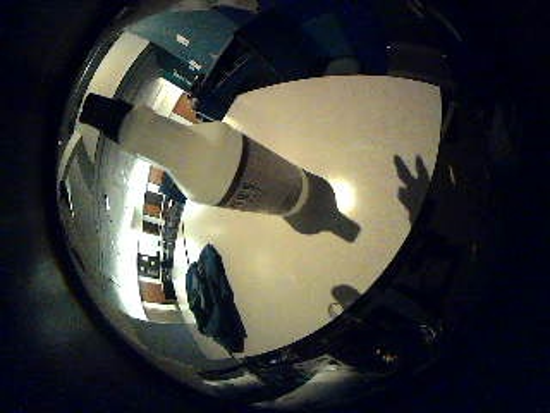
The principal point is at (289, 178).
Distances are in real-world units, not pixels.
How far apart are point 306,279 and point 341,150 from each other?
0.183 m

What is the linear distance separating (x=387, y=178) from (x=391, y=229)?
0.057 metres

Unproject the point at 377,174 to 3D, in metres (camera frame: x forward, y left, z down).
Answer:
(0.136, -0.100, 0.001)

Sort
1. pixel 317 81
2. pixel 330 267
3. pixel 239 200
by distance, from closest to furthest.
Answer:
pixel 239 200
pixel 330 267
pixel 317 81

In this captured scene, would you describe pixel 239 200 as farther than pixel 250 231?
No

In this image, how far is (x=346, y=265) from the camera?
4.81 inches

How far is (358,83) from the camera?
189 millimetres

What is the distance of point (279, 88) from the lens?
35.3cm

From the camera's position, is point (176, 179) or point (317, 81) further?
point (317, 81)

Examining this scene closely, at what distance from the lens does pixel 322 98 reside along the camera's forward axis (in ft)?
0.753

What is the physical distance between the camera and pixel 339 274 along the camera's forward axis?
12.2 centimetres

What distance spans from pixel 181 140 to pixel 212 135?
23mm

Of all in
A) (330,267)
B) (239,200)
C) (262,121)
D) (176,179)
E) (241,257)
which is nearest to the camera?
(176,179)

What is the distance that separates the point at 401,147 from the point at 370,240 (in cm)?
11.4

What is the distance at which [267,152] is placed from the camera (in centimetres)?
13.2

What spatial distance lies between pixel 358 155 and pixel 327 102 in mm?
127

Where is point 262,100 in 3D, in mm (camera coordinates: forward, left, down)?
(396, 102, -246)

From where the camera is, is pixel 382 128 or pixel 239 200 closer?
pixel 239 200

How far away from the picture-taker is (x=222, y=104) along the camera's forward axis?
2123 mm

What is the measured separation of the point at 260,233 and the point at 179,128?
20.0cm

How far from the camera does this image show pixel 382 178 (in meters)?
0.131

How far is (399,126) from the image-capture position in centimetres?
13.1

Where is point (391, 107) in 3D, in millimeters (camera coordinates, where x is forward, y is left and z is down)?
(143, -141, -95)
